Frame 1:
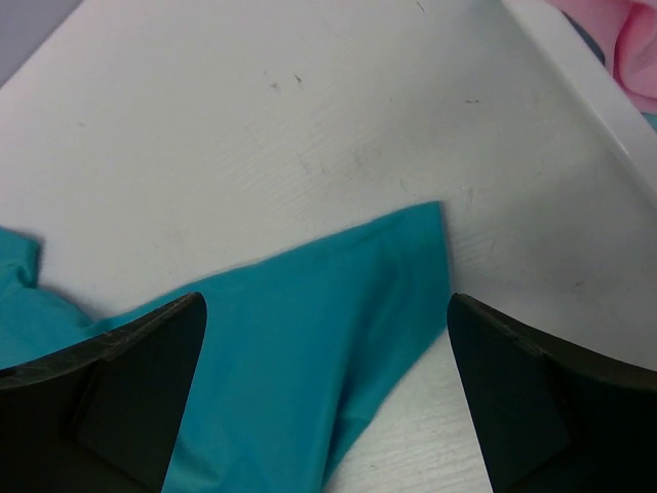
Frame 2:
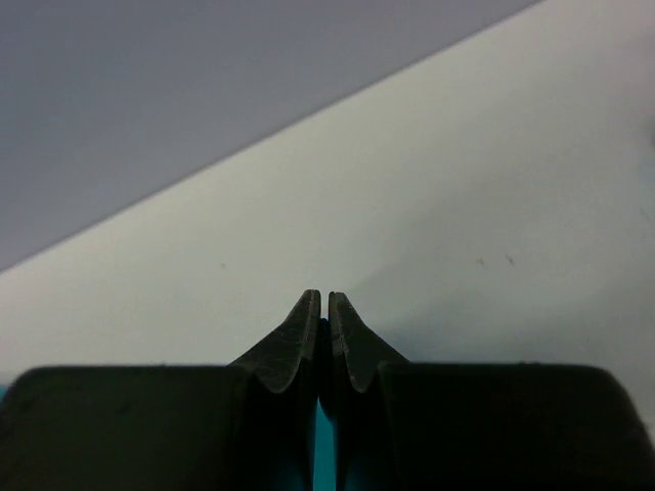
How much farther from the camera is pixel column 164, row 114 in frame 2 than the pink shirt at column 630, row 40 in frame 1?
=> 16.2 centimeters.
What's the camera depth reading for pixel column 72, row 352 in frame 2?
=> 31.0 centimeters.
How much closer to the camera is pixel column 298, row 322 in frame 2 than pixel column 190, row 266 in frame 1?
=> 16.9 centimeters.
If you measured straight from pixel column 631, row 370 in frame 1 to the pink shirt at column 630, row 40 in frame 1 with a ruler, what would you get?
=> 10.0 centimeters.
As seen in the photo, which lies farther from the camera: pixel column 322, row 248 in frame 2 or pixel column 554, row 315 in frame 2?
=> Pixel column 322, row 248 in frame 2.
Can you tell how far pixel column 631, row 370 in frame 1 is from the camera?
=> 7.5 centimeters.
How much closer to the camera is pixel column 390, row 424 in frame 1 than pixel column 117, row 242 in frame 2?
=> 11.9 centimeters.
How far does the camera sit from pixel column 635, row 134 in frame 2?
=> 24.9 centimeters.
